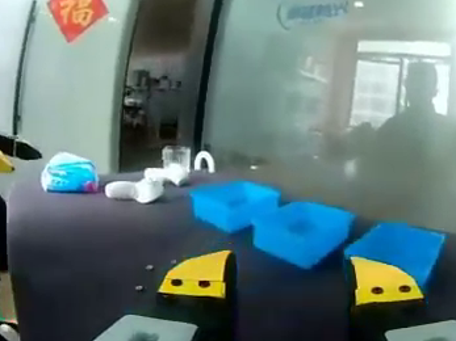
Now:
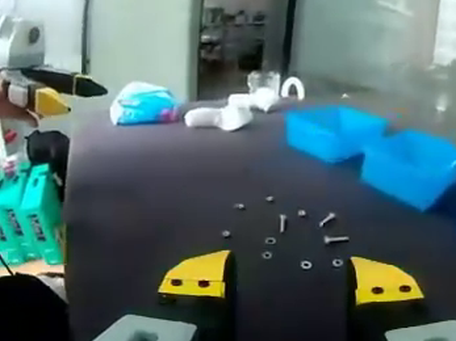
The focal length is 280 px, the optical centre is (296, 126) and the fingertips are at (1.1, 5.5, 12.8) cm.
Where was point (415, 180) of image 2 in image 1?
[301, 244]
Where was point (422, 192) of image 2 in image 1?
[308, 253]
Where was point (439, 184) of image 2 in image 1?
[326, 244]
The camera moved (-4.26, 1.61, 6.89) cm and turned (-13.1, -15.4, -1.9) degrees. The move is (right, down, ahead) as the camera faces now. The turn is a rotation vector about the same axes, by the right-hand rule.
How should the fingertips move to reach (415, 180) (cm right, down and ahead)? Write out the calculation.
Same point in image 1: (301, 244)
Lens distortion: too large to triangulate
Depth ≈ 31.9 cm
Right of the camera ≈ 14.8 cm
Down from the camera ≈ 6.7 cm
Offset = (right, down, depth) - fingertips = (14.8, 6.7, 31.9) - (1.1, 5.5, 12.8) = (13.7, 1.2, 19.1) cm
Between the fingers? no
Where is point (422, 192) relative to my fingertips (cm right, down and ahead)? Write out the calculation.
Same point in image 1: (308, 253)
Lens distortion: too large to triangulate
Depth ≈ 31.5 cm
Right of the camera ≈ 15.6 cm
Down from the camera ≈ 8.2 cm
Offset = (right, down, depth) - fingertips = (15.6, 8.2, 31.5) - (1.1, 5.5, 12.8) = (14.5, 2.7, 18.7) cm
Between the fingers? no
